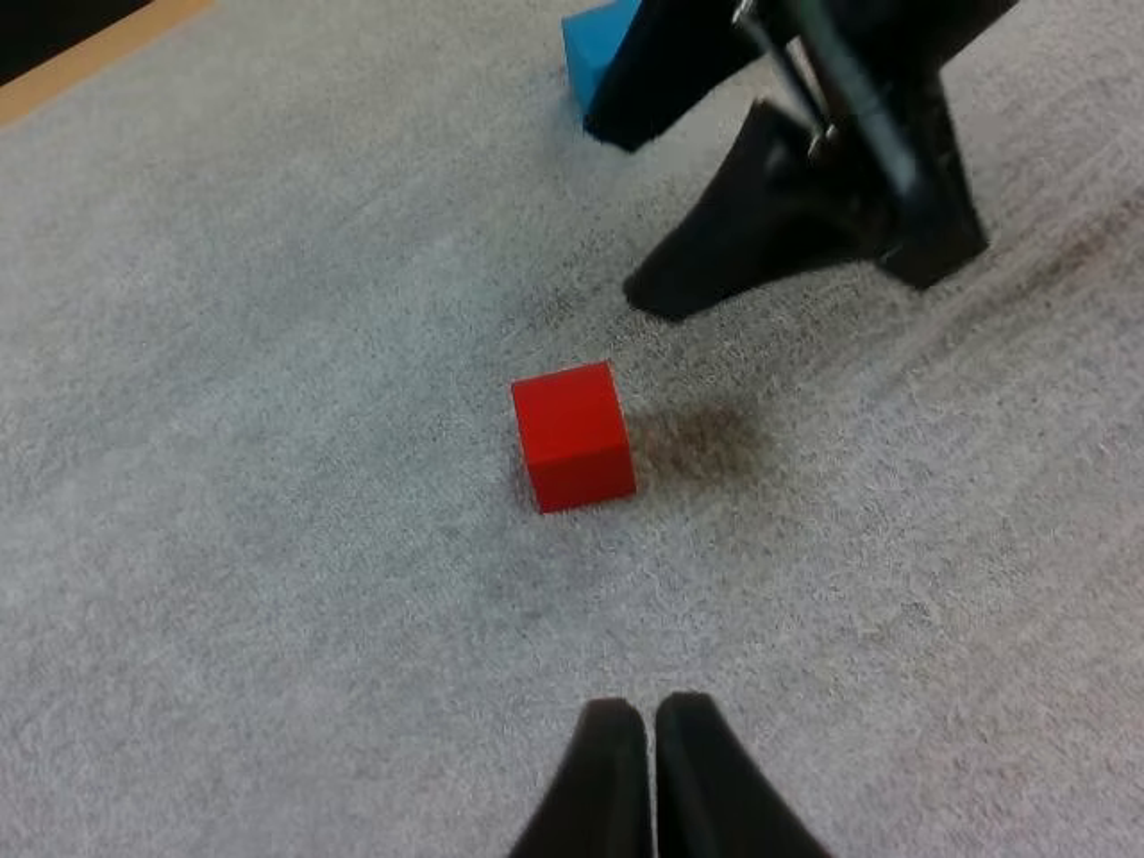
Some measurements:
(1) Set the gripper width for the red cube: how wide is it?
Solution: 3.8 cm
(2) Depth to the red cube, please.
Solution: 39.8 cm
